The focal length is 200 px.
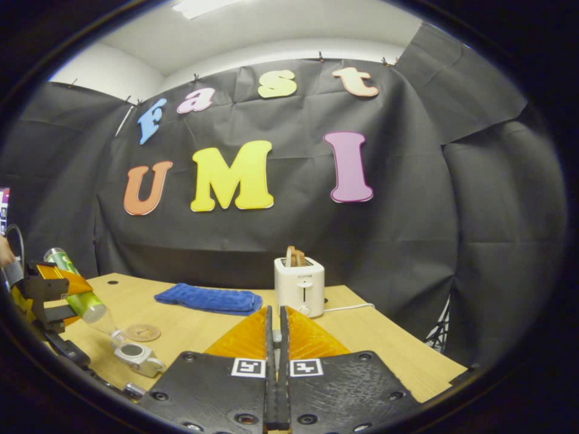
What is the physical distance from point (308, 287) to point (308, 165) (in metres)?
0.48

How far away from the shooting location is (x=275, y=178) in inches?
28.27

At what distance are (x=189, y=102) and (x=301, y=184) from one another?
902 mm

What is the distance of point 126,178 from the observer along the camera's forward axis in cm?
77.5

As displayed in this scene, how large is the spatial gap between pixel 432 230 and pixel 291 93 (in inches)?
35.78

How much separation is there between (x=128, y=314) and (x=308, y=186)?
2.557ft

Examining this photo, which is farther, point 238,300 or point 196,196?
point 196,196

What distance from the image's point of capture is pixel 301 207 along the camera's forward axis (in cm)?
68.9

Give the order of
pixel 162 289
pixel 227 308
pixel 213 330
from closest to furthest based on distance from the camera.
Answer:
1. pixel 213 330
2. pixel 227 308
3. pixel 162 289

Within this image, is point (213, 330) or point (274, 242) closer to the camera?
point (213, 330)

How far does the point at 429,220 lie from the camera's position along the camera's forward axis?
1.851 feet

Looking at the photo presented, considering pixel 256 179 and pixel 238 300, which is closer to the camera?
pixel 238 300

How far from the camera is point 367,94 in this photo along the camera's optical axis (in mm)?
666

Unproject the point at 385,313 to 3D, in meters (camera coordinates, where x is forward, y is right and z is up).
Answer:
(0.593, 0.377, -0.416)

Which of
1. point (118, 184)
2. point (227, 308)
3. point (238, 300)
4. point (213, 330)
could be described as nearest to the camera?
point (213, 330)

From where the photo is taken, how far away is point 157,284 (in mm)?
661

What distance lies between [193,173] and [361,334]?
891mm

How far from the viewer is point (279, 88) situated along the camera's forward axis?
78.4cm

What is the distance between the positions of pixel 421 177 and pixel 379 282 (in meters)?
0.46

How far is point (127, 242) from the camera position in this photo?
71.3 cm

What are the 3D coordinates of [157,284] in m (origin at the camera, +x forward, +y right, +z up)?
(0.661, -0.579, -0.335)

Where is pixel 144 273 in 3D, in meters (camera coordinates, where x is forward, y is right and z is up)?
(0.713, -0.702, -0.313)

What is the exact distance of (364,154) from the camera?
2.124 ft
